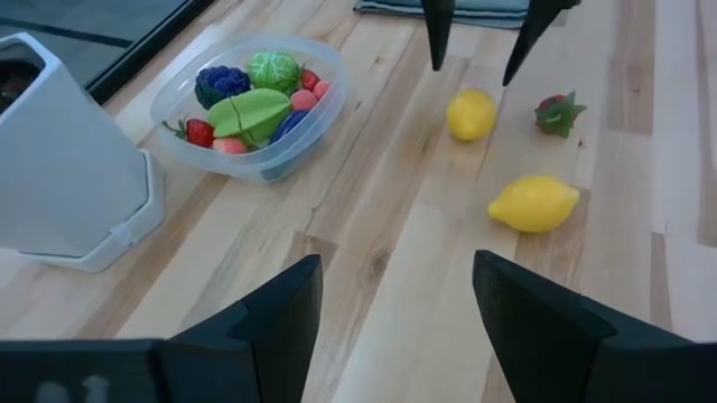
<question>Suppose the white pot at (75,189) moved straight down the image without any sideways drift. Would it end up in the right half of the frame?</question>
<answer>no</answer>
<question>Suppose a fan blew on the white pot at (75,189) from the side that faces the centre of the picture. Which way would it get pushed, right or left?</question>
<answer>left</answer>
